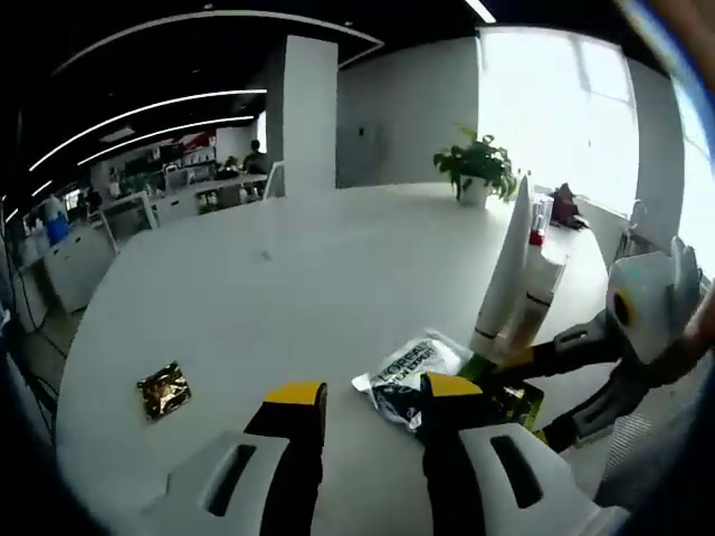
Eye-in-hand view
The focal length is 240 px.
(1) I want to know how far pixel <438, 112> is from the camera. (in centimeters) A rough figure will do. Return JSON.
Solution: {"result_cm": 223}
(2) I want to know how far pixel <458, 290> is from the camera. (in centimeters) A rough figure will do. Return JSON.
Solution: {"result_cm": 34}
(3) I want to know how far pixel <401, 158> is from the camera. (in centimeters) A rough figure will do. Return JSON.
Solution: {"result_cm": 279}
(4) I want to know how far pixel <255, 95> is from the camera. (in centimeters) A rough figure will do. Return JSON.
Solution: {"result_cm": 383}
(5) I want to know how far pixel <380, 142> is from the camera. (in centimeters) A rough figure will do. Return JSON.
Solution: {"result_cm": 293}
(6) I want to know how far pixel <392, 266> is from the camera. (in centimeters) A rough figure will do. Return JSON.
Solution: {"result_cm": 40}
